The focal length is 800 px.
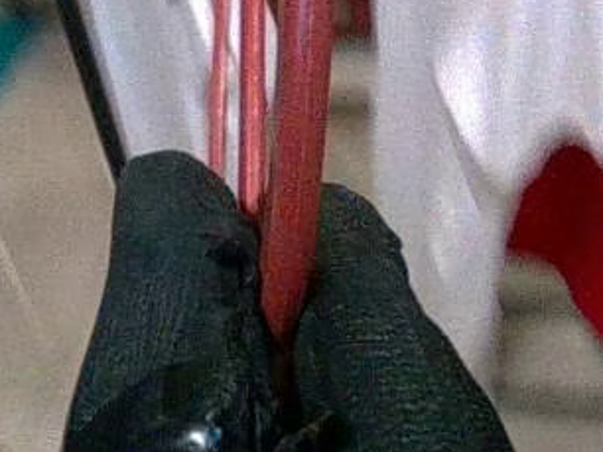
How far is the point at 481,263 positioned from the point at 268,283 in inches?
27.54

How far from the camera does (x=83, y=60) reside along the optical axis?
754 mm

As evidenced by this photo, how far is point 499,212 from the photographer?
2.263 feet

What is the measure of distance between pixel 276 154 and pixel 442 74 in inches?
21.58

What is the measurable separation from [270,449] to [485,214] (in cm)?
65.5

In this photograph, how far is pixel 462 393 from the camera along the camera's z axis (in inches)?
2.60

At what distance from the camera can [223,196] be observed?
0.083 m

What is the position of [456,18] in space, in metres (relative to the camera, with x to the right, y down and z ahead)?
(0.111, -0.151, 0.586)

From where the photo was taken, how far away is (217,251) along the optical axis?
0.071 meters

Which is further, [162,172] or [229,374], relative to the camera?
[162,172]

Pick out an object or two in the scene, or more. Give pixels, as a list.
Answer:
- red wire (300, 48)

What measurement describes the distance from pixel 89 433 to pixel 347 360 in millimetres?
20

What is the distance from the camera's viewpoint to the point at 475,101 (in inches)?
22.79

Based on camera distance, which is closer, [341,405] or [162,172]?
[341,405]

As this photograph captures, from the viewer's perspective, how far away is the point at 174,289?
0.067 meters

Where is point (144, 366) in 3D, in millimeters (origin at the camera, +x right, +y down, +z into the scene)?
(-12, 11, 61)

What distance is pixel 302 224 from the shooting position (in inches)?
2.68
